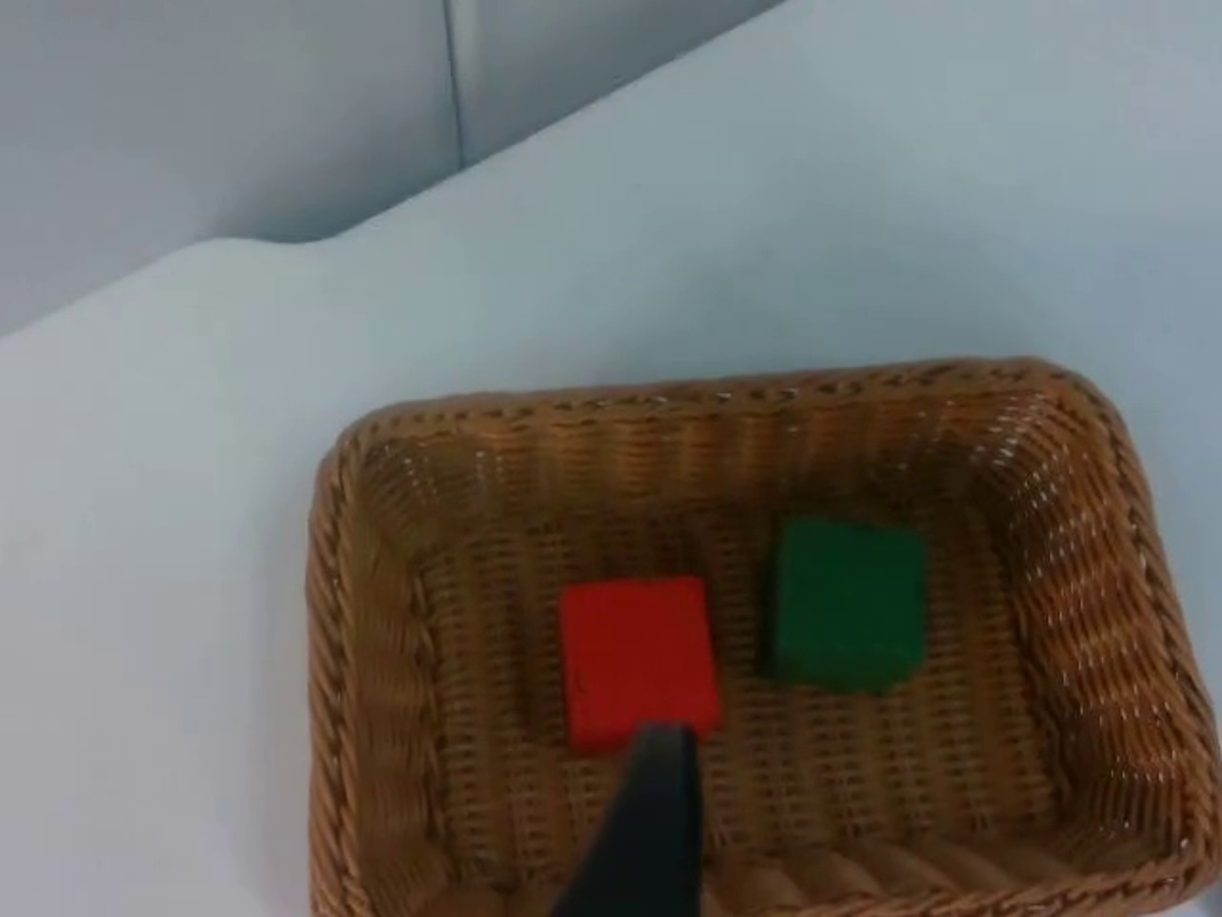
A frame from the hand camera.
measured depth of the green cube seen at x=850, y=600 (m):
0.399
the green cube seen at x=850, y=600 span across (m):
0.052
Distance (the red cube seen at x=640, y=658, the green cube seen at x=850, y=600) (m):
0.075
